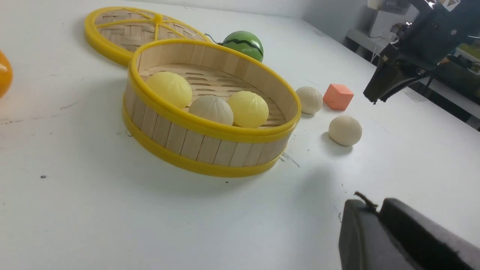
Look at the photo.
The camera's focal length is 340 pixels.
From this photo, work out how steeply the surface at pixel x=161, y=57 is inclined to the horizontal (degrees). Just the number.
81
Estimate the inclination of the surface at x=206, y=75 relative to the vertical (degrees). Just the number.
88
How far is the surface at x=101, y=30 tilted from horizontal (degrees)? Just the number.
14
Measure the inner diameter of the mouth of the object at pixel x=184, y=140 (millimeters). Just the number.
213
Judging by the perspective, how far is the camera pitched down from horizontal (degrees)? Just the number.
33
